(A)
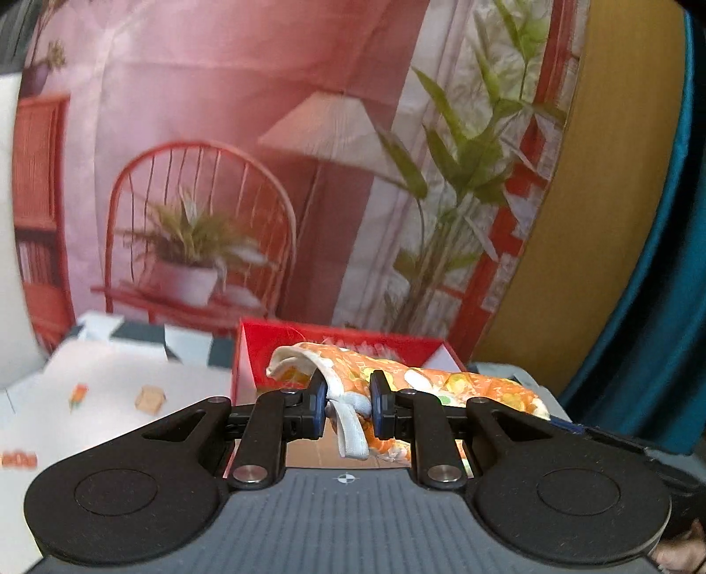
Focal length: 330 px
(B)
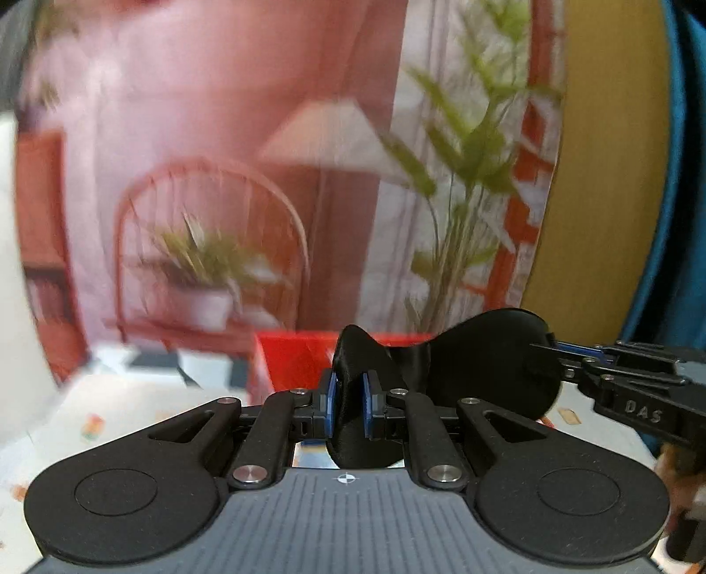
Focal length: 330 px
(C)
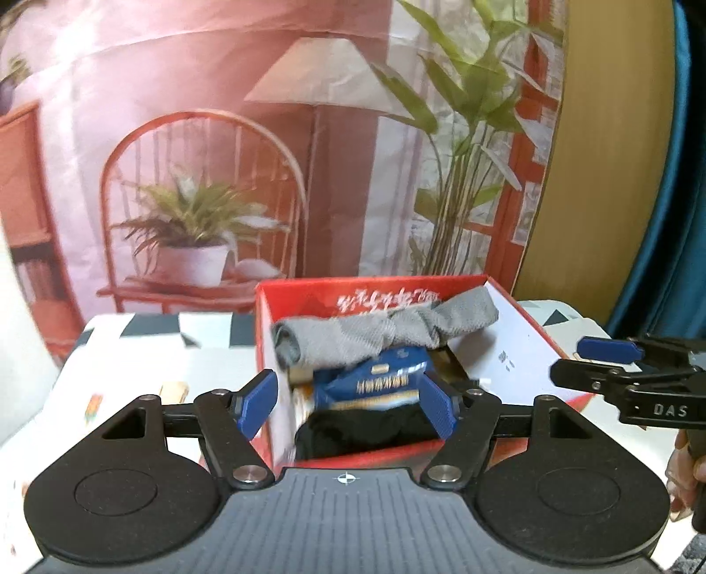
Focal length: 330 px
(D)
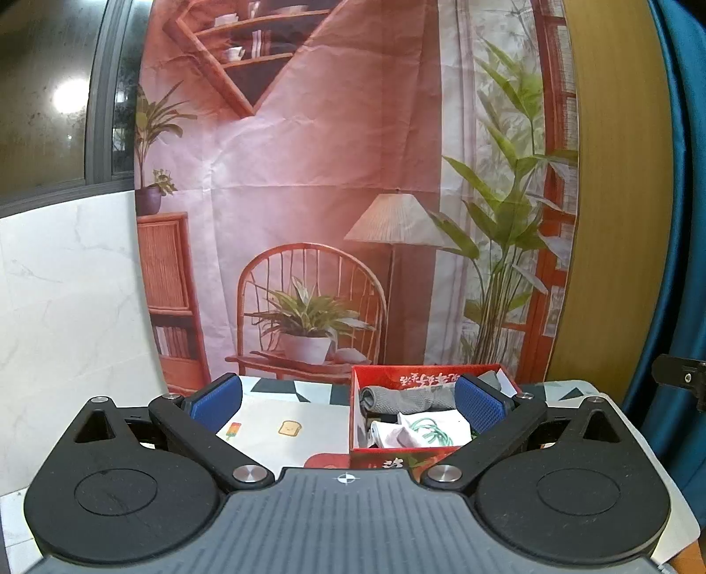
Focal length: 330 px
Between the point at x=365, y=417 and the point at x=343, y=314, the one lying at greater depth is the point at x=343, y=314.
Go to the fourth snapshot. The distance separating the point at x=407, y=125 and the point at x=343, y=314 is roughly 0.48 meters.
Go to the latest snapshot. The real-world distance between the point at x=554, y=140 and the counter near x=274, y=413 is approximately 0.91 meters.
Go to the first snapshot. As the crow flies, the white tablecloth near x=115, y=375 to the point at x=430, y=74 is 0.71 meters.
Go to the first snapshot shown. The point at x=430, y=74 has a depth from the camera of 0.48 meters.
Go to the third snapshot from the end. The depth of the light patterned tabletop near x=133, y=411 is 0.37 meters.
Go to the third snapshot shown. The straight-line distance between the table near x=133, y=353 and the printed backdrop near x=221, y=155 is 0.34 meters.
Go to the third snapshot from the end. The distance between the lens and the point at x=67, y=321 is 0.57 meters.
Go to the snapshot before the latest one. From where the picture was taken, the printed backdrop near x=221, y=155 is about 0.47 meters away.
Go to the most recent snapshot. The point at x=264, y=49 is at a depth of 0.61 meters.
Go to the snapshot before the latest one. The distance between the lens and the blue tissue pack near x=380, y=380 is 0.33 meters.
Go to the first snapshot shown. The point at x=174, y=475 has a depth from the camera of 0.05 meters.
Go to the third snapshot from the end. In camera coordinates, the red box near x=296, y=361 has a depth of 0.39 meters.
